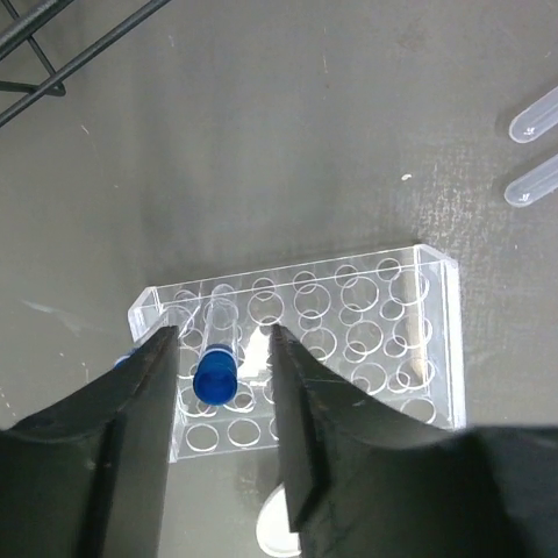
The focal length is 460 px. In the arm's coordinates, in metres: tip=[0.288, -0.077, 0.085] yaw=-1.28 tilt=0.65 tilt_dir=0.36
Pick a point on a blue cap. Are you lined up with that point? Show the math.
Blue cap: at (215, 378)
Where the gripper would land, going straight down: (222, 338)
Error right in the picture ≈ 0.000 m
Error up in the picture ≈ -0.005 m
Picture right, in the arm's axes = (cos(yaw), sin(yaw)) = (cos(-1.28), sin(-1.28)) = (0.287, -0.958)
Picture up, in the arm's axes = (-sin(yaw), cos(yaw)) = (0.958, 0.287)
Move = error right · picture right + error up · picture up = 0.000 · (0.287, -0.958) + (-0.005) · (0.958, 0.287) = (-0.005, -0.001) m
Target = tip + move = (0.288, -0.077) + (-0.005, -0.001) = (0.283, -0.078) m
Distance to move = √((-0.005)² + (-0.001)²) = 0.005 m
Lined up (within 0.02 m)? 0.005 < 0.02, so yes
